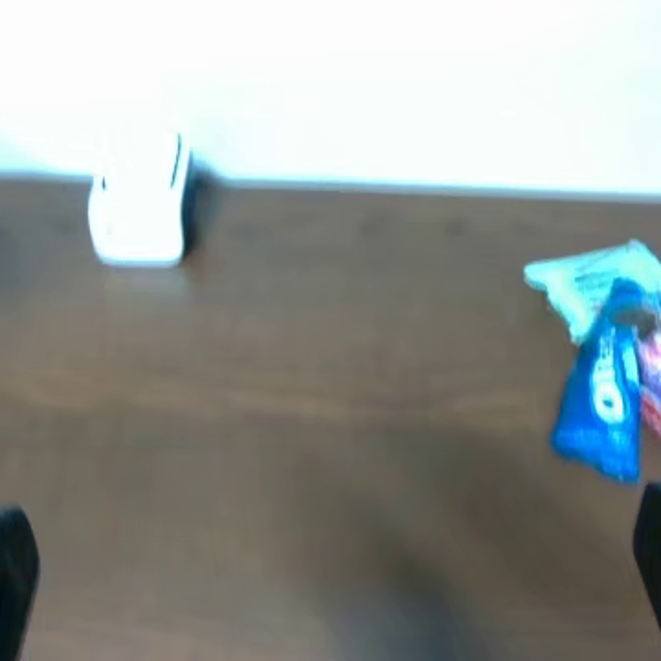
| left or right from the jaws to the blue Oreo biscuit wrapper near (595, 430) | right |
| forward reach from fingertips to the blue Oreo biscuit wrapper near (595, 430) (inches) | 11 |
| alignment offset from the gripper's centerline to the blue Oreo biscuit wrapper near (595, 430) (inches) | right: 8, down: 7 |
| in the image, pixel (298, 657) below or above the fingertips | below |
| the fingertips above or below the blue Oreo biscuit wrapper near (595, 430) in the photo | below |
